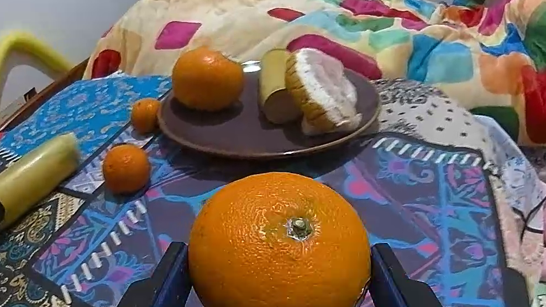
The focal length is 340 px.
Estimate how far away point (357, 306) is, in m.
0.106
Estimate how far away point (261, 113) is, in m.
0.301
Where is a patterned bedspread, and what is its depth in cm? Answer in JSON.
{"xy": [536, 63], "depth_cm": 48.3}
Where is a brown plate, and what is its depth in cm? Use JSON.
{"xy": [239, 133], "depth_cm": 27.8}
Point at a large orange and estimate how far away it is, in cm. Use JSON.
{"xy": [279, 250], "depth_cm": 9.5}
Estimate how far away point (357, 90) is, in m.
0.299
